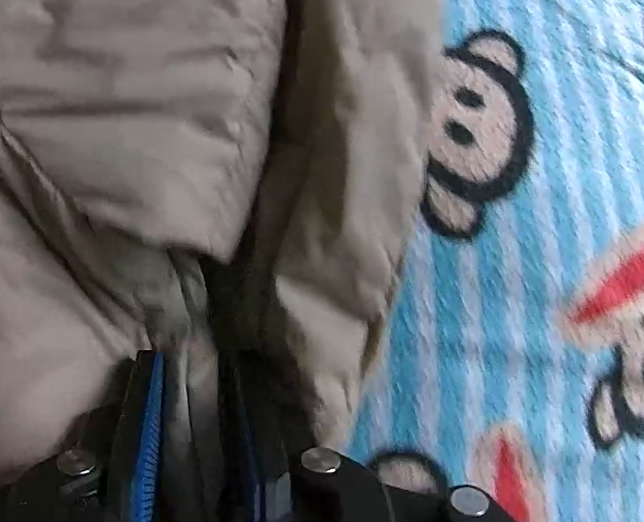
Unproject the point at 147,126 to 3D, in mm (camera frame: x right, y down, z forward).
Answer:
(-41, -32, 109)

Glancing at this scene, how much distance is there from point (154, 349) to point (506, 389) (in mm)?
109

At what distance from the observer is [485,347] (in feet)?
0.491

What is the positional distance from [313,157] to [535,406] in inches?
4.23

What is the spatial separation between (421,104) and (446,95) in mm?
48

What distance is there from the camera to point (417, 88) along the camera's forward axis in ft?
0.397

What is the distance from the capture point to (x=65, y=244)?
0.107 m

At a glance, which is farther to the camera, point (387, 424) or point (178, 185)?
point (387, 424)

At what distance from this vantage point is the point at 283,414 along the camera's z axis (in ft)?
0.305

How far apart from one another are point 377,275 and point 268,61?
0.059 metres

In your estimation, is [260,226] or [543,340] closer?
[260,226]

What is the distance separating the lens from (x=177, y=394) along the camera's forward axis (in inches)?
4.16

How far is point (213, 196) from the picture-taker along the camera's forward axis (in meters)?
0.112

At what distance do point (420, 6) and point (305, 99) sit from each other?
0.045 metres

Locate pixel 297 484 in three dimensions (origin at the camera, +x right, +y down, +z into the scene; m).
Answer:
(-0.002, 0.036, 0.074)

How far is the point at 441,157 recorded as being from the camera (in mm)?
158

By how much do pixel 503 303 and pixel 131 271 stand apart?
11.3cm

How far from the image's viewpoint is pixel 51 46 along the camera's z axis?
0.106m

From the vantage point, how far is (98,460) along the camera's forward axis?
72 mm

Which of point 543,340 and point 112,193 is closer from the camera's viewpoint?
point 112,193

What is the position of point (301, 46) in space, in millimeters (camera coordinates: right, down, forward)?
(-3, -54, 118)
